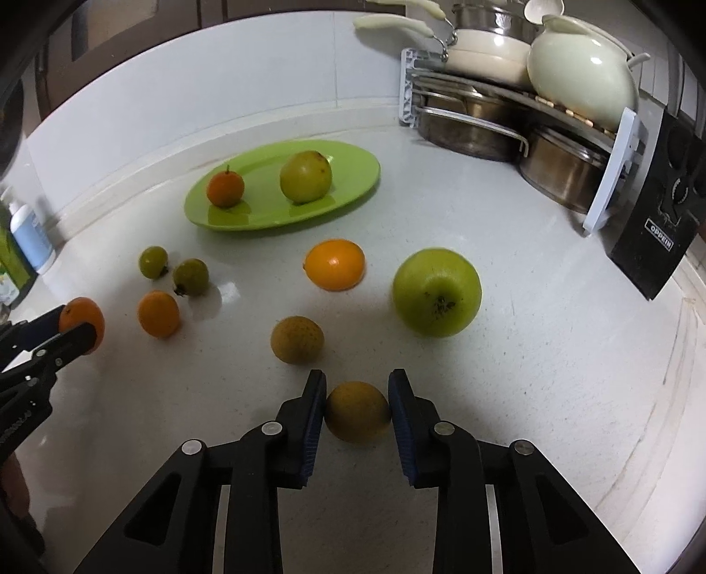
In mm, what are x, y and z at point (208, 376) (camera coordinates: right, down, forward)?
(-88, 44, 140)

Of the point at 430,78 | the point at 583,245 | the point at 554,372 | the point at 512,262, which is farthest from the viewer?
the point at 430,78

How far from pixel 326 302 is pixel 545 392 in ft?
0.496

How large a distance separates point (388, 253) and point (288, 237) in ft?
0.276

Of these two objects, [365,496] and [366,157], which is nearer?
[365,496]

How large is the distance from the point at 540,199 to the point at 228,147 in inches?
18.93

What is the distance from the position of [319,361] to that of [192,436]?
0.086m

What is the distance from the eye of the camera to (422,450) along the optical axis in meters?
0.071

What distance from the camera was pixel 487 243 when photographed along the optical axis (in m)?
0.214

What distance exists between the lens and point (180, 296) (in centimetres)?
18.0

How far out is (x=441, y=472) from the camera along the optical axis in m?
0.063

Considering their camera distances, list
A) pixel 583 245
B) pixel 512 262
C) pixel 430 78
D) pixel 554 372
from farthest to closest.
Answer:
pixel 430 78, pixel 583 245, pixel 512 262, pixel 554 372

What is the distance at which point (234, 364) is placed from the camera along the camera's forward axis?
0.146 m

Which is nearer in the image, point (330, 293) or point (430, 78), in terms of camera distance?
point (330, 293)

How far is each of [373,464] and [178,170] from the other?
0.486 metres

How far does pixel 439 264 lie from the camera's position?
0.130 m

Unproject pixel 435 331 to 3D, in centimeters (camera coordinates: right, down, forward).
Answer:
(4.0, 1.5, 13.5)

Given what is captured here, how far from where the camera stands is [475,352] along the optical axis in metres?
0.149

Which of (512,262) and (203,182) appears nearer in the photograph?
(512,262)

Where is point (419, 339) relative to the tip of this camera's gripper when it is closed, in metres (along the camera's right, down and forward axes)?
(0.036, -0.015, 0.027)

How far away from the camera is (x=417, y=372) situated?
0.468ft

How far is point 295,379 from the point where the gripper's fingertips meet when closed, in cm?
3.7

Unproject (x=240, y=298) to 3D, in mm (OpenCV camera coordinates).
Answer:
(-81, -3, 177)

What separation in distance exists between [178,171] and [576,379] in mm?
564

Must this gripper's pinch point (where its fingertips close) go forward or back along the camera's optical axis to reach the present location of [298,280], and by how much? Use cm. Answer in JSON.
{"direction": "forward", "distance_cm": 5.8}

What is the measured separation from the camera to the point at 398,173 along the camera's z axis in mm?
299

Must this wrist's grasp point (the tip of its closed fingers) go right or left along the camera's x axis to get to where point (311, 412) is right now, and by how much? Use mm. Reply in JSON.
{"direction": "left", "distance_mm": 17}
